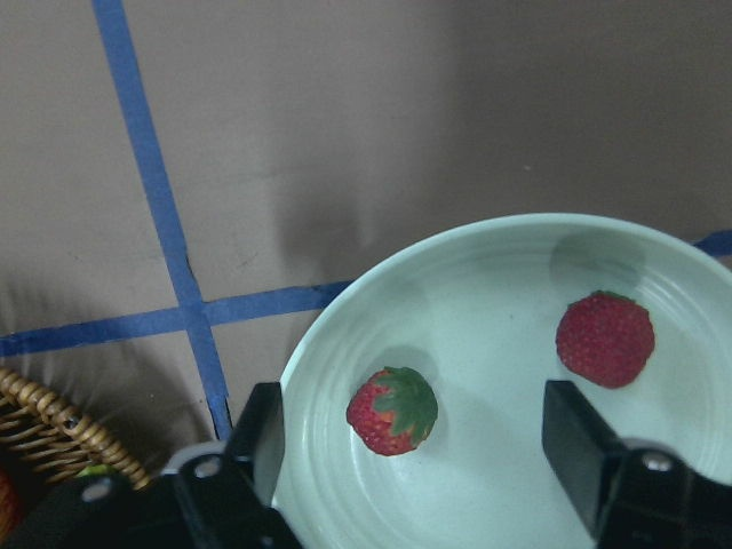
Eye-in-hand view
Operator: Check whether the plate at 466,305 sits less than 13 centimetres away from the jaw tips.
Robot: Yes
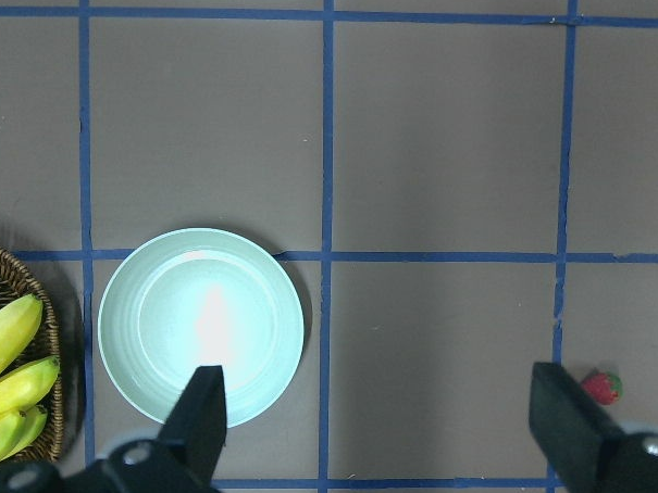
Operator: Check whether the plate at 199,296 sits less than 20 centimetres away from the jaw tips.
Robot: No
